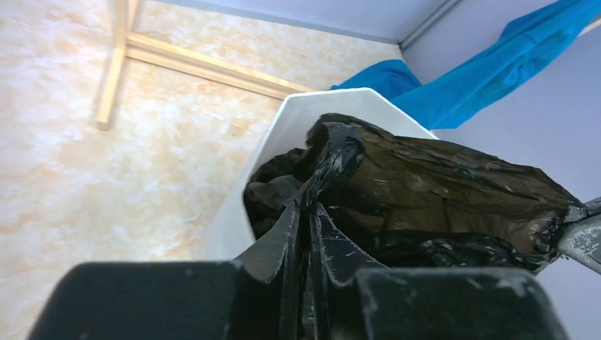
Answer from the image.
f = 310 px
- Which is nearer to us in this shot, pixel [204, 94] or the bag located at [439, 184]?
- The bag located at [439, 184].
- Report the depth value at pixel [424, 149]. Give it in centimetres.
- About 17.0 cm.
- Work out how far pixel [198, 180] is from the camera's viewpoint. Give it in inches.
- About 17.9 in.
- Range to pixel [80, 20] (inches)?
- About 17.9 in.
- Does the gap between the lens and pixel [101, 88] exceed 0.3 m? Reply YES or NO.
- YES.
